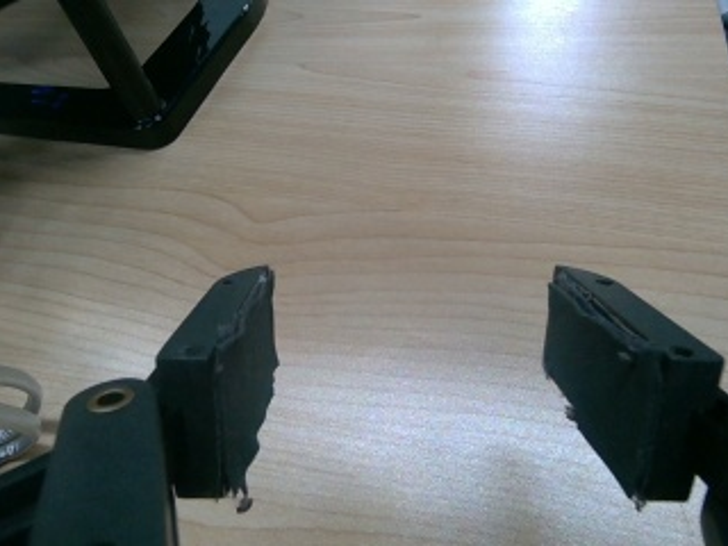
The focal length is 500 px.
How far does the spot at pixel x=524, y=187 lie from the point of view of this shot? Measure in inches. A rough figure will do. 8 in
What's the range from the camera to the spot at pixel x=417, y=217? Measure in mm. 200 mm
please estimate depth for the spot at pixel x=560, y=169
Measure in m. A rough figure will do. 0.20 m
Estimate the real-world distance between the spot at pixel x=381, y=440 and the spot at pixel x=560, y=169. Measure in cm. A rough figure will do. 13 cm
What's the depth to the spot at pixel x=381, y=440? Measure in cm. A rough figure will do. 15 cm
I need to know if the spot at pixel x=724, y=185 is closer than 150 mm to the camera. no
